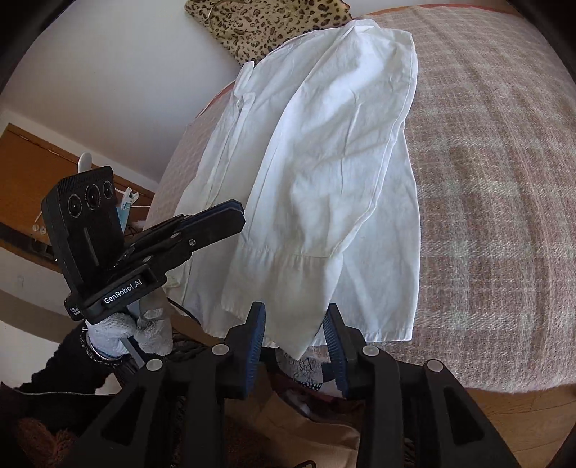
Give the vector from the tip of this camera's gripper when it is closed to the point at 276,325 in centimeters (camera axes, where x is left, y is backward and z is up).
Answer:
(1.1, -1.7, -1.6)

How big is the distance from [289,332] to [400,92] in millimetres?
220

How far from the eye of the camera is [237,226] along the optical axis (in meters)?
0.143

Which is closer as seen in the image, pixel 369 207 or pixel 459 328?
pixel 459 328

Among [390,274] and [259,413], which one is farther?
[259,413]

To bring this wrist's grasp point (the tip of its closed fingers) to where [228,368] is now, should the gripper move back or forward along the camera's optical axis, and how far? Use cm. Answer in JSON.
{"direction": "back", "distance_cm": 6.1}

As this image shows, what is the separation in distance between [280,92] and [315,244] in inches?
10.13

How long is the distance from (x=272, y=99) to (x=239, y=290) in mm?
266

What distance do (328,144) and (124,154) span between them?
5.711 feet

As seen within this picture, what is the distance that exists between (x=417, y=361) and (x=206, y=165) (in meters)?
0.360

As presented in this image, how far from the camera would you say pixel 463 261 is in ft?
0.310

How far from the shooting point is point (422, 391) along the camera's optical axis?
54mm

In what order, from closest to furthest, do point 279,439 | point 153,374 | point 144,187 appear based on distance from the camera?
point 153,374 → point 279,439 → point 144,187

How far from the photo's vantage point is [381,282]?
12.6 centimetres

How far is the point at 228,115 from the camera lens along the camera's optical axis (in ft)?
1.064

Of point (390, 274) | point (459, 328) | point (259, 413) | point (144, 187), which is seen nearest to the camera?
point (459, 328)

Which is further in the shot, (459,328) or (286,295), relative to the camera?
(286,295)

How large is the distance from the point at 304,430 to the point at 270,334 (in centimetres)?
30.0

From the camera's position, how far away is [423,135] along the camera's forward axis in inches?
4.91

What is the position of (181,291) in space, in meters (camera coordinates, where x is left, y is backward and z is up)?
(0.143, -0.262, -0.054)

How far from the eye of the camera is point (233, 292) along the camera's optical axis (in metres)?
0.184

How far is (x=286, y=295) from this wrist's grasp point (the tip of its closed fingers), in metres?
0.020

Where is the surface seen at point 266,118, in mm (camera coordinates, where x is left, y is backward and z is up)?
(33, -259, 175)

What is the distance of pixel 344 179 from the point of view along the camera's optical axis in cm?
15.3

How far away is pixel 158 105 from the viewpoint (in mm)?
750

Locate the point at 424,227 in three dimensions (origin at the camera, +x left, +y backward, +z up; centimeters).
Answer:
(-8.1, -11.7, 1.4)

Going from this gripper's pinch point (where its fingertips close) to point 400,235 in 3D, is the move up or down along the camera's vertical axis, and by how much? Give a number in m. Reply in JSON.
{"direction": "up", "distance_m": 0.045}
